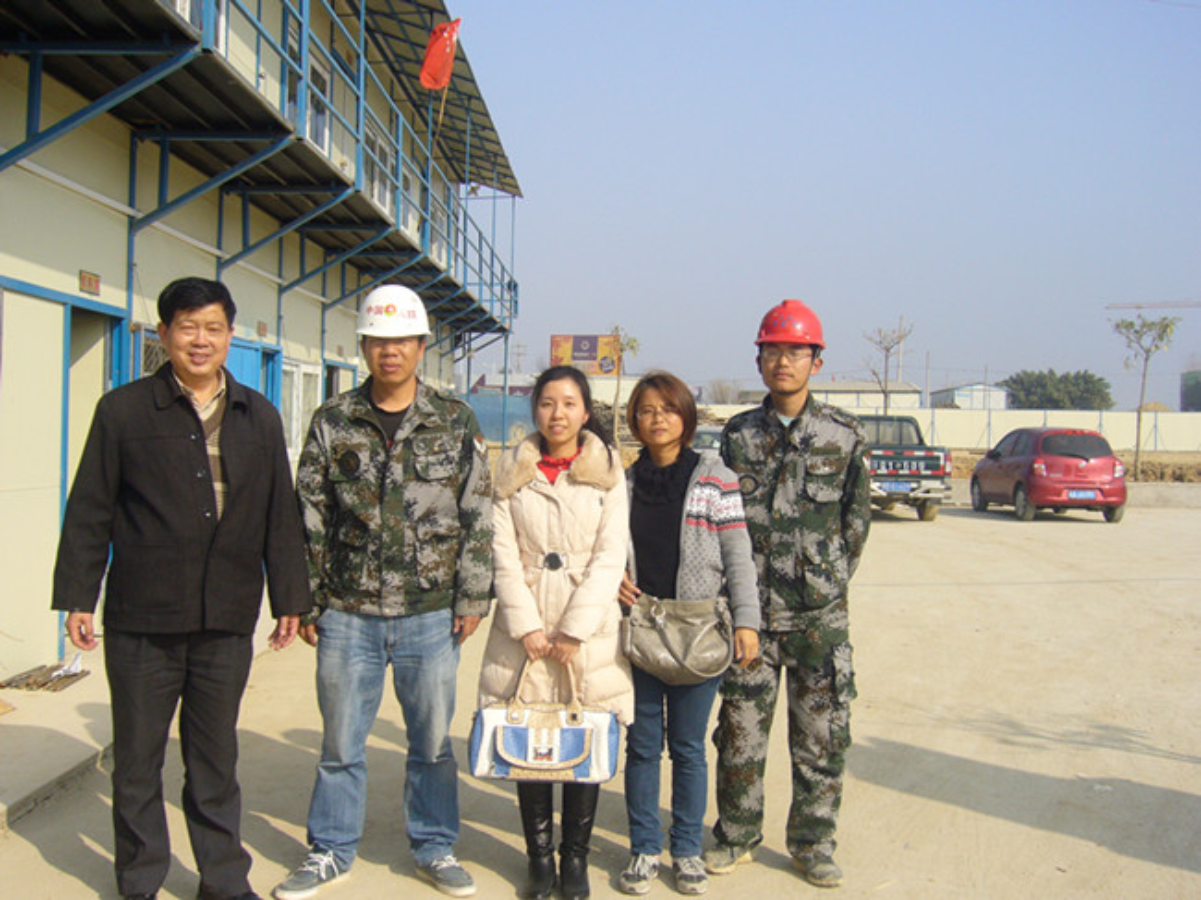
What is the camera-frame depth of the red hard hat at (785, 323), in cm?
428.0
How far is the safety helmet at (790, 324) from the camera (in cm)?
428.0
